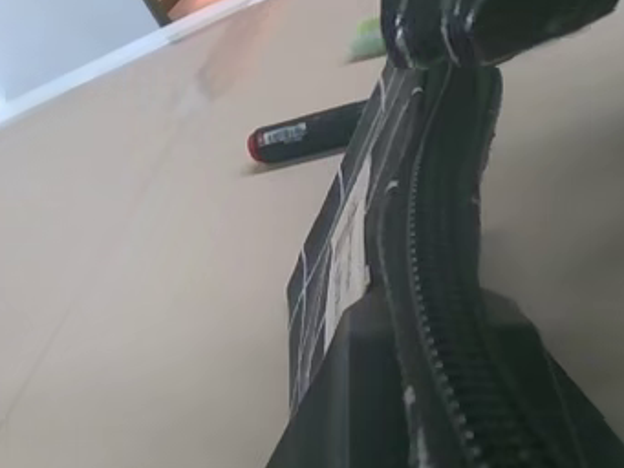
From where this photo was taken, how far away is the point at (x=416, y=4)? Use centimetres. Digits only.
8.7
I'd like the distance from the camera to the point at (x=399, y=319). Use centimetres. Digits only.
6.8
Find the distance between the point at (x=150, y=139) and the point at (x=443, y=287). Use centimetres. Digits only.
47.6
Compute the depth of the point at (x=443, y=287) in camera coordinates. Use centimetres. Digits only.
6.8
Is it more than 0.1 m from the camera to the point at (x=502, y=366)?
No
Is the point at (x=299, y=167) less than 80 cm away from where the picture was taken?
Yes
